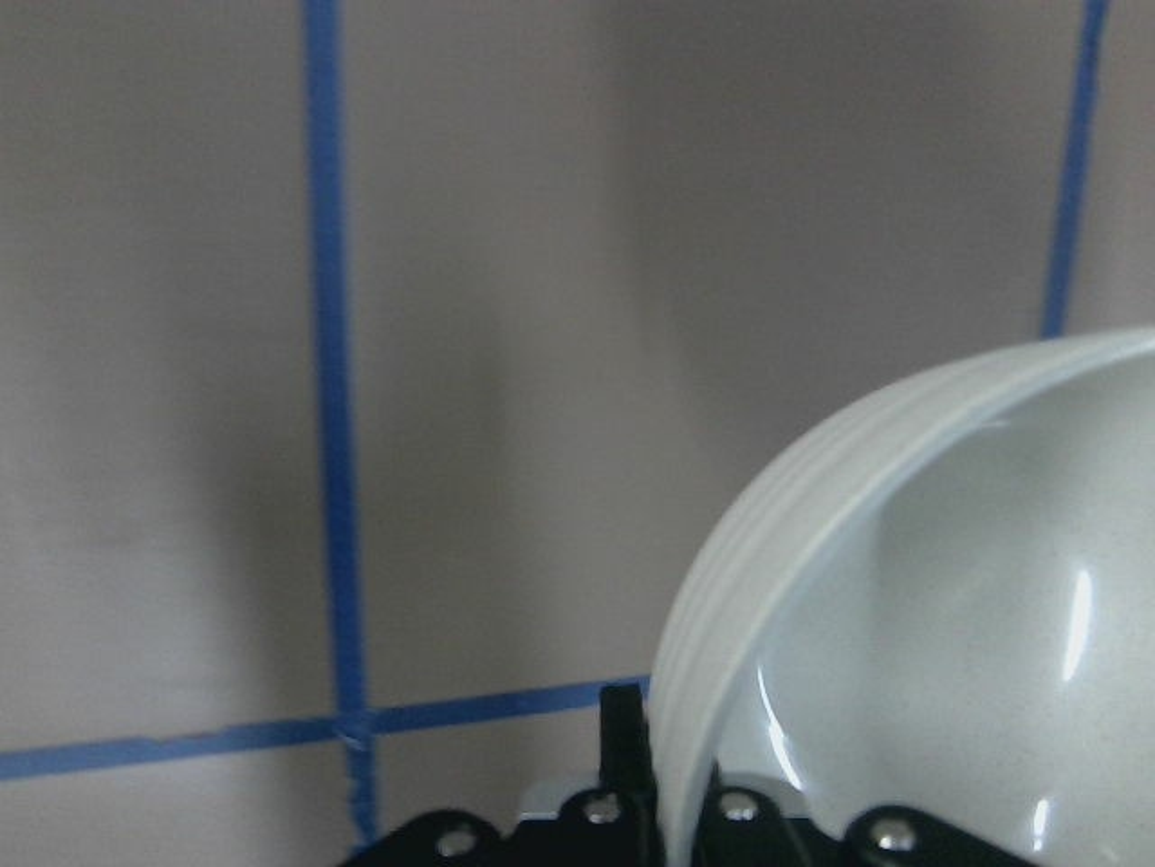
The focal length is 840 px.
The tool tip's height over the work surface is 121 millimeters.
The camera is 259 millimeters above the work surface.
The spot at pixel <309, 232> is 0 millimeters above the work surface.
